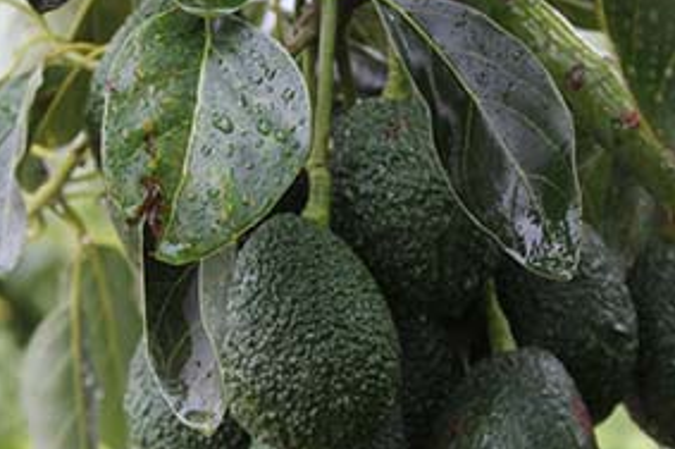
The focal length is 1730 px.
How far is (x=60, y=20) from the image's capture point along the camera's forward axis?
3.30 feet

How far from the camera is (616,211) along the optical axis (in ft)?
2.80

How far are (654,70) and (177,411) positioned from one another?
293 millimetres

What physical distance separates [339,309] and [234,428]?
0.39 feet

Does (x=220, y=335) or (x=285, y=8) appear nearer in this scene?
(x=220, y=335)

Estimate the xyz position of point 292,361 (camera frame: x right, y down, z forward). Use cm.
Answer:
(-2, 6, 70)

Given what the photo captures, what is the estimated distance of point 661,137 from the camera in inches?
19.0

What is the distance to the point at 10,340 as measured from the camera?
3459 mm

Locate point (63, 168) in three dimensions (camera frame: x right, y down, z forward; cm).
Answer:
(-14, -3, 88)

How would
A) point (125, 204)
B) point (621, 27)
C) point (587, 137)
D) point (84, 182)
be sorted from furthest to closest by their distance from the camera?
point (84, 182), point (587, 137), point (125, 204), point (621, 27)

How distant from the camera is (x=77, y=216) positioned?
98 centimetres

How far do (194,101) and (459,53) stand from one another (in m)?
0.12

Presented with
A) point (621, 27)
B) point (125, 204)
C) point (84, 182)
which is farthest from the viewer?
point (84, 182)

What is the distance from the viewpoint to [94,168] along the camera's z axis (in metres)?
0.94

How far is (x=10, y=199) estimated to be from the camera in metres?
0.76

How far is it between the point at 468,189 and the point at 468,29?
70mm

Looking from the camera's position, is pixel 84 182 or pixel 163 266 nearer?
pixel 163 266

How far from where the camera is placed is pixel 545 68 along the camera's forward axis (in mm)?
723

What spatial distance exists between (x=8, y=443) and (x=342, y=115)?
2.58 m

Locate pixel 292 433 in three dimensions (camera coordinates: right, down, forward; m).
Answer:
(-0.02, 0.09, 0.72)

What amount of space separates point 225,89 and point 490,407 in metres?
0.19

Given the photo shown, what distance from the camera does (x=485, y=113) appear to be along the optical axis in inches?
27.7

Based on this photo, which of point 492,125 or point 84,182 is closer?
point 492,125
